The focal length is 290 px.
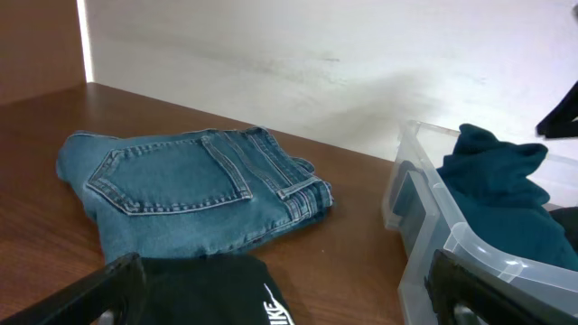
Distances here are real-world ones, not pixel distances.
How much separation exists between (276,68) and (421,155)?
364mm

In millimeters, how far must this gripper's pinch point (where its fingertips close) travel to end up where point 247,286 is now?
161

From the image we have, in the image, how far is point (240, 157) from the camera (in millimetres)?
399

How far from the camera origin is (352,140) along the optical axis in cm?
62.4

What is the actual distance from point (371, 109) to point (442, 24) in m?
0.186

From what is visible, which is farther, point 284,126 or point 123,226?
point 284,126

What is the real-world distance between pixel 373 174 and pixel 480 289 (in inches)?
19.65

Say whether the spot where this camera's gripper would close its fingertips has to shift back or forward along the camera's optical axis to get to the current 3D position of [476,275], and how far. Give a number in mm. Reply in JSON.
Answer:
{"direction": "back", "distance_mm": 22}

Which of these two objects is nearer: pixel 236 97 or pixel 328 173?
pixel 328 173

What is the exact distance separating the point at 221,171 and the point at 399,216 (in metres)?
0.241

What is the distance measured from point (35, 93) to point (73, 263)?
1.513 ft

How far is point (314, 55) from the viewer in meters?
0.562

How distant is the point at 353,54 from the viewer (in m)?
0.548

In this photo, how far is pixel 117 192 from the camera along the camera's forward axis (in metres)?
0.274

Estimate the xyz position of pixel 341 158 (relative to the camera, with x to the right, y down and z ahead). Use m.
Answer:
(0.103, -0.010, 0.590)

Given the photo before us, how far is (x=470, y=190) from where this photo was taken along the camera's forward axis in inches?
12.46

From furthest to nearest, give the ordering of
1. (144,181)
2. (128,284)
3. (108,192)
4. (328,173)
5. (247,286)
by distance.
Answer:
1. (328,173)
2. (144,181)
3. (108,192)
4. (247,286)
5. (128,284)

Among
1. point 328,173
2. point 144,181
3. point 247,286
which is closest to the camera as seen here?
point 247,286

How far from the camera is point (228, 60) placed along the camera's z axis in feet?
1.966

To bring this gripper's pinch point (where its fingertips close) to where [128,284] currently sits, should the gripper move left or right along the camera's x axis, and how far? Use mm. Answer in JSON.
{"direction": "left", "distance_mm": 47}

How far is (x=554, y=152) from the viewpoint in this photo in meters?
0.555

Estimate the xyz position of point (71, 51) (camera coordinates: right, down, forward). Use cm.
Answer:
(-45.9, -23.4, 60.9)

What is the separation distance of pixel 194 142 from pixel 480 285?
1.257 ft

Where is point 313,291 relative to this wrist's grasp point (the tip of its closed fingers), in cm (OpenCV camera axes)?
(2.5, 9.7, 20.4)

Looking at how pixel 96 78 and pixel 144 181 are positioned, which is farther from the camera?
pixel 96 78

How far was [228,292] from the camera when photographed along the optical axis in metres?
0.227

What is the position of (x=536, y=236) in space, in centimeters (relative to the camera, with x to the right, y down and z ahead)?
(22.8, 6.8, 26.9)
